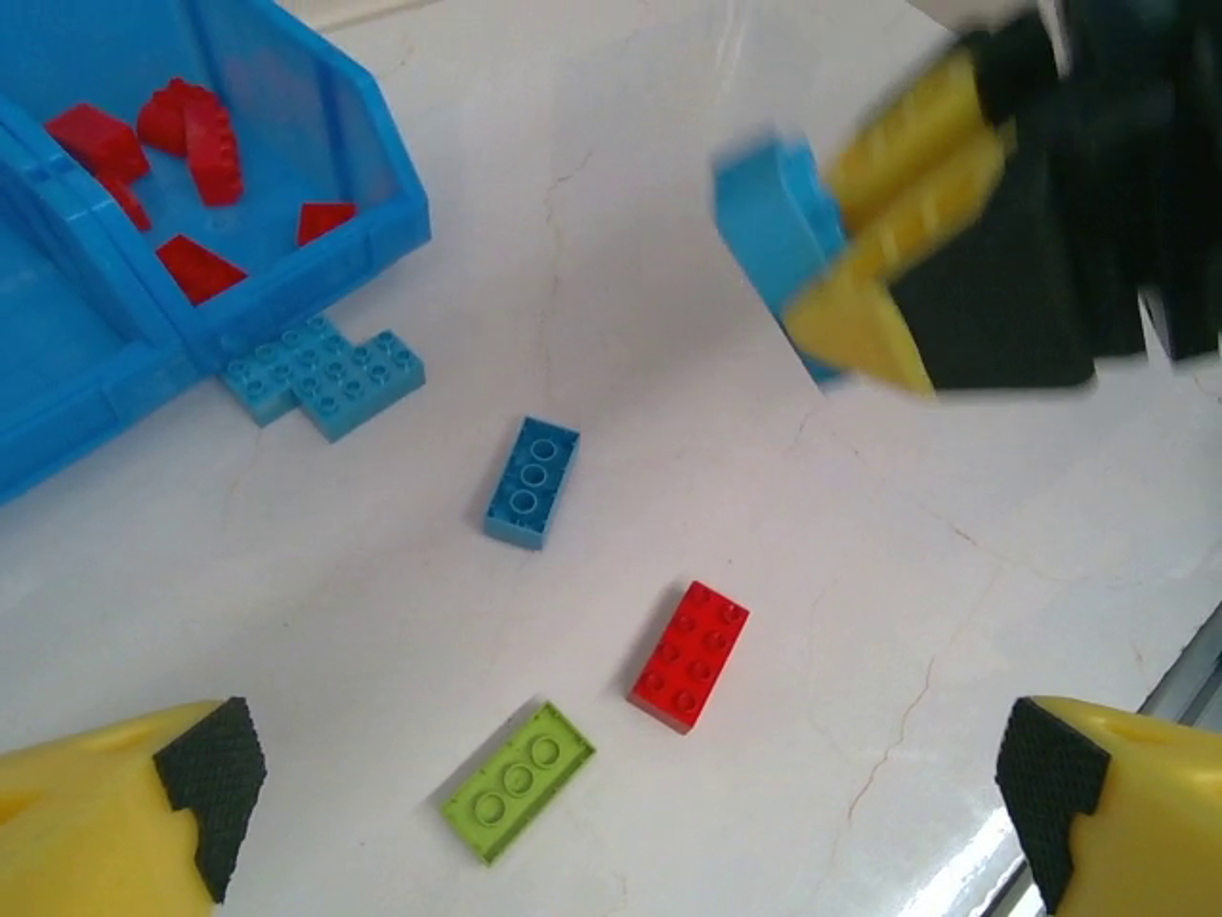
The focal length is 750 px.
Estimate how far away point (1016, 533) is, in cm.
42.8
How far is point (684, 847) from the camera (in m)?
0.32
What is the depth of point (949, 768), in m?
0.36
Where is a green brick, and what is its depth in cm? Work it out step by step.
Pixel: (493, 807)
Opposite edges: (463, 837), (574, 727)
Size in pixels = sqrt((574 - 463)^2 + (837 - 727)^2) = 156 px
Actual size ≈ 6.3 cm
Depth = focal length * actual size / size in pixels = 750 * 6.3 / 156 = 30.3 cm
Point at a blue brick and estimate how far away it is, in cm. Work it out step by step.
Pixel: (524, 505)
Opposite edges: (510, 543), (551, 424)
Size in pixels = sqrt((551 - 510)^2 + (543 - 424)^2) = 126 px
Actual size ≈ 6.7 cm
Depth = focal length * actual size / size in pixels = 750 * 6.7 / 126 = 39.9 cm
